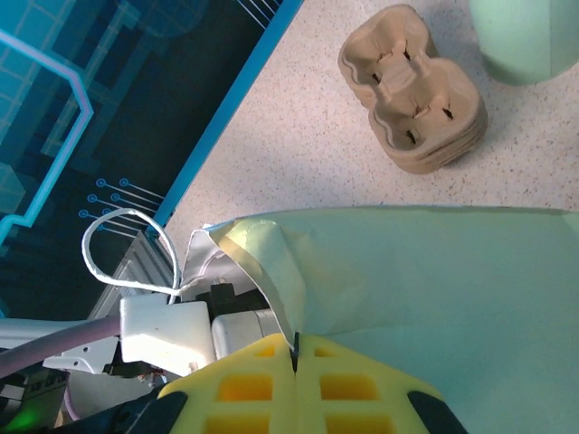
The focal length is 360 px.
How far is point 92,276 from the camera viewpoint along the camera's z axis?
2.574 feet

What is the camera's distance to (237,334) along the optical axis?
11.3 centimetres

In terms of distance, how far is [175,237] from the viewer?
2.326ft

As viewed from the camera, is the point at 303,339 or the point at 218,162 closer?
the point at 303,339

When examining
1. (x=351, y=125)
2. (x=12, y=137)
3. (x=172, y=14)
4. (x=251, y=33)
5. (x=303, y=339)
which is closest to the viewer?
(x=303, y=339)

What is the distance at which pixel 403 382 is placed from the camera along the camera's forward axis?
0.065 m

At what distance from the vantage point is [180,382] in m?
0.067

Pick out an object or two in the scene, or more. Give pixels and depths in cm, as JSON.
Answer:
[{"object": "brown pulp cup carrier", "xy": [412, 86], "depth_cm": 39.3}]

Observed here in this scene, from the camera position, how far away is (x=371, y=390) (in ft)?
0.223

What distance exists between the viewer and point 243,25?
717 millimetres

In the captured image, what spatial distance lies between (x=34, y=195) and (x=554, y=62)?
0.797 meters

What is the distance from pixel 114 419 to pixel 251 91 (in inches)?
25.14

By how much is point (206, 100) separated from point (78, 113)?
244 mm

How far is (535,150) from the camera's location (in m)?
0.370

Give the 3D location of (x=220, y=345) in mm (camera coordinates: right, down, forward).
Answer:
(-23, 40, 113)

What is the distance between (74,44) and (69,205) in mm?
292

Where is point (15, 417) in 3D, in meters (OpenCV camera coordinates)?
(-0.132, 0.094, 0.169)

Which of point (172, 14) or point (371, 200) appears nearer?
point (371, 200)
